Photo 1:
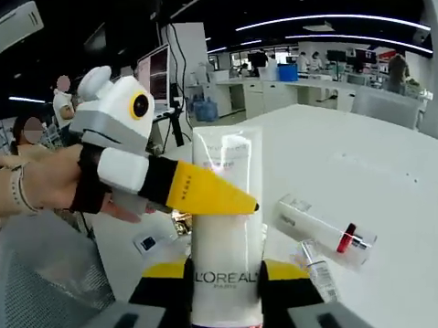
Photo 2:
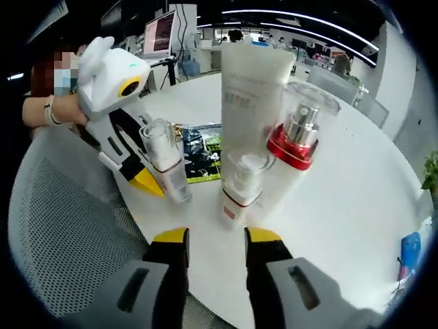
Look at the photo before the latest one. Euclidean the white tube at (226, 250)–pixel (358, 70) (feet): 16
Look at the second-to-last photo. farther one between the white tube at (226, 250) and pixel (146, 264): pixel (146, 264)
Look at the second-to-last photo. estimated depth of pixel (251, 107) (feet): 10
